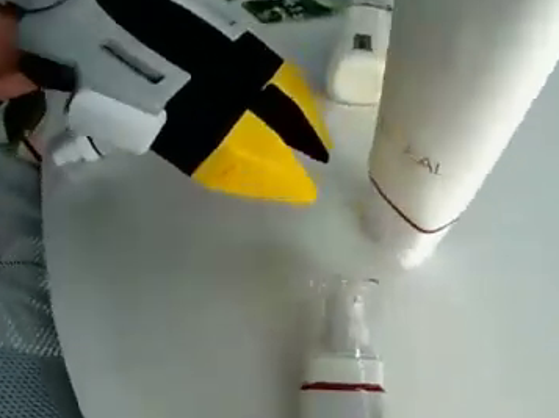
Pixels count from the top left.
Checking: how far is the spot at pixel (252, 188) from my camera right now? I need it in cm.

Somewhere near 11.6 cm.

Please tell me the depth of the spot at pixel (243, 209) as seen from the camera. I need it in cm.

It's about 17.2 cm away.

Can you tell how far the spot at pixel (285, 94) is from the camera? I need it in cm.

Approximately 13.8 cm.

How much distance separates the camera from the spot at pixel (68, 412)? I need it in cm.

Maybe 11.8 cm.

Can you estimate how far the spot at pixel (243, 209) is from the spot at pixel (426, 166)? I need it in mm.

That's roughly 100 mm.

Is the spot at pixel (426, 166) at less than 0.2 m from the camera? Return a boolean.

true

